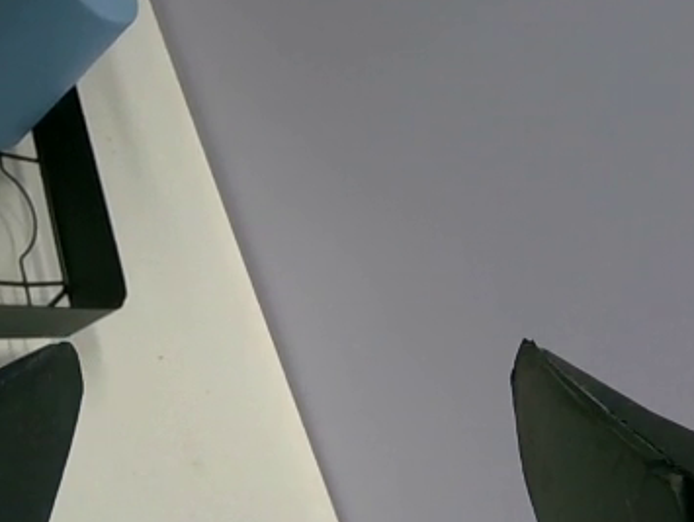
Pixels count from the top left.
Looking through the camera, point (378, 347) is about 65.7 cm away.
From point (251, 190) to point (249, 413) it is 21.2 cm.
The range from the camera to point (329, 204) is 67.9 cm.
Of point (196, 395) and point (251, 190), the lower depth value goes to point (196, 395).
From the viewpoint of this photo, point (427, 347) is 63.6 cm away.
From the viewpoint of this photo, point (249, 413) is 62.4 cm away.
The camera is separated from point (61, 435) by 13.9 cm.
